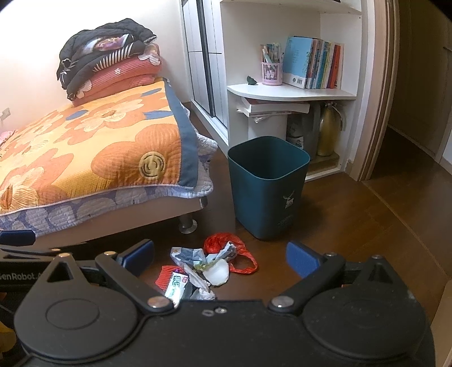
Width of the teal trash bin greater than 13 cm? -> Yes.
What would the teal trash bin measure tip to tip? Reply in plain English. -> The overall length of the teal trash bin works out to 33.6 cm.
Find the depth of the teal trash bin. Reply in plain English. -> The camera is separated from the teal trash bin by 77.4 cm.
